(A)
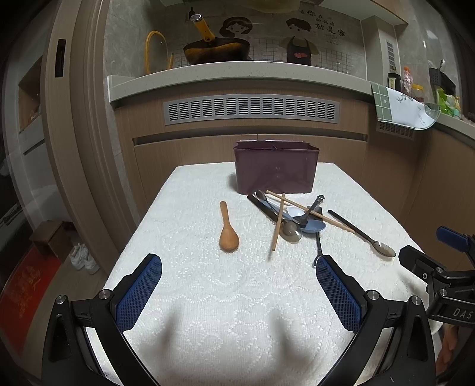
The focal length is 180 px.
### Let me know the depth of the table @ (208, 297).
198 millimeters

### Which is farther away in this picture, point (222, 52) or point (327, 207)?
point (222, 52)

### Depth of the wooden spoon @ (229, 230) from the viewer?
293 millimeters

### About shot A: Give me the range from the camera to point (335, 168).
552 millimeters

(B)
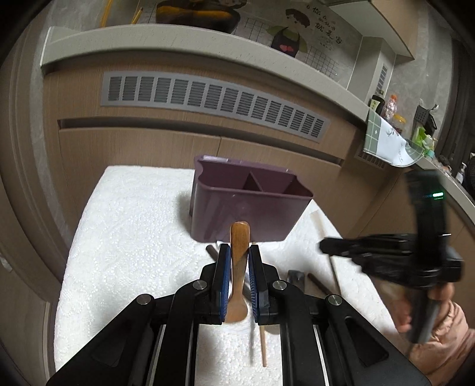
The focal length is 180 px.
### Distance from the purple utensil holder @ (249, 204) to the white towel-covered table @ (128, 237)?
190 millimeters

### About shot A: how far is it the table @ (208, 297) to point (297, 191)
304 millimeters

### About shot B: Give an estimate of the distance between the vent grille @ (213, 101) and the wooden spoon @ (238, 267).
358 millimeters

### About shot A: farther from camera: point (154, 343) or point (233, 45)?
point (233, 45)

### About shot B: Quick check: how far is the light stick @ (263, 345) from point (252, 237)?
173 millimeters

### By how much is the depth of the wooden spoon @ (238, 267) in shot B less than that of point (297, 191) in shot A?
284 millimeters

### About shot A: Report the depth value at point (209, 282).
216 millimeters

